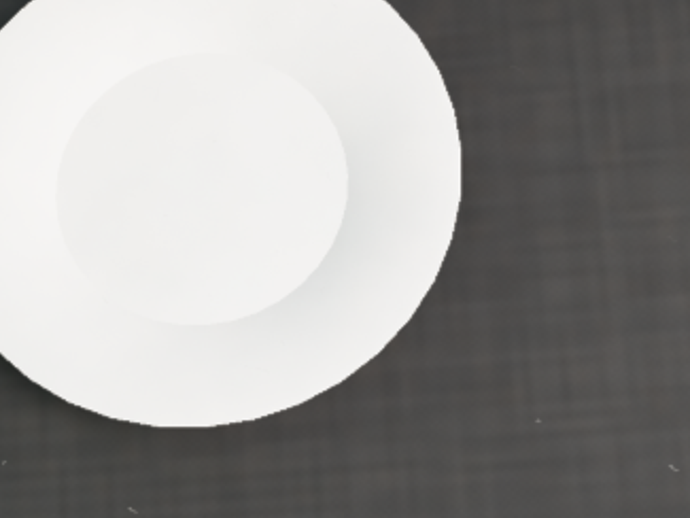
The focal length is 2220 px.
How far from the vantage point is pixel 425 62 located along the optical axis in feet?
2.305

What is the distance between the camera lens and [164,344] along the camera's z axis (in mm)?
682

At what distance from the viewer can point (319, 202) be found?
0.700m

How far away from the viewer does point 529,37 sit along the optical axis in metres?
0.719

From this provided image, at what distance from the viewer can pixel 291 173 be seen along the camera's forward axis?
704mm

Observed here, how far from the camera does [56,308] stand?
68.6cm

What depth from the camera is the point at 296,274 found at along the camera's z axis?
691mm

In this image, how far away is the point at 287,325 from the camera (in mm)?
680

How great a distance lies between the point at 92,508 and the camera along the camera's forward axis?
67.4cm
